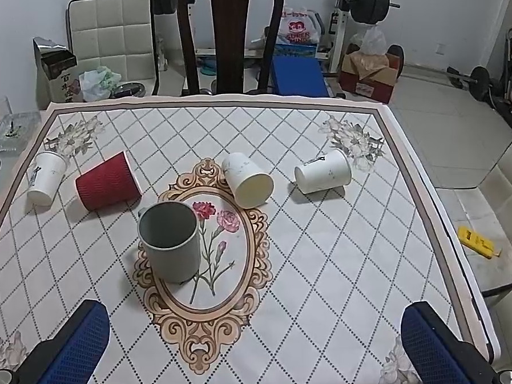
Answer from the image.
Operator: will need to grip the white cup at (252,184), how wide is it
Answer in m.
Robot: About 0.064 meters.
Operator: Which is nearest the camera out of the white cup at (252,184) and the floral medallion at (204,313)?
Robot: The floral medallion.
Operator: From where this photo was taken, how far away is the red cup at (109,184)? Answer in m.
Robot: About 0.556 meters.
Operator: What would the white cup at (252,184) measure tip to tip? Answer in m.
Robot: About 0.101 meters.
